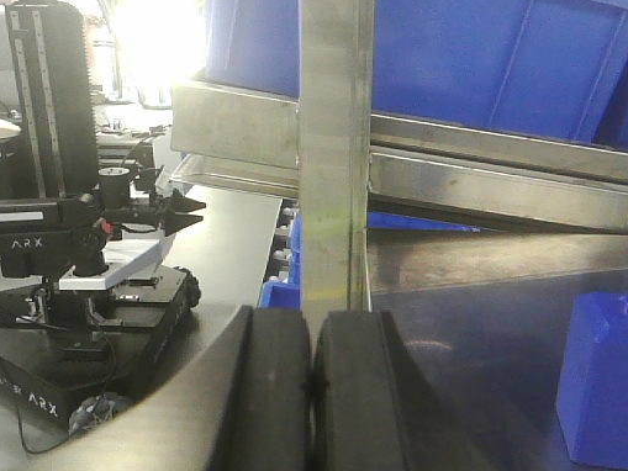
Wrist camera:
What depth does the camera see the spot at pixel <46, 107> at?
Depth: 121.5 centimetres.
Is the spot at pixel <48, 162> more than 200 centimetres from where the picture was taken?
No.
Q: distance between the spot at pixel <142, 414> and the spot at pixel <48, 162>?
Roughly 130.7 centimetres in a straight line.
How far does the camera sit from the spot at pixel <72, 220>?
It's 116.0 centimetres away.
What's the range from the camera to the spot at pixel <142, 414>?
8.0 centimetres.
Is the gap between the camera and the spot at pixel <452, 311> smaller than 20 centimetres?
No.
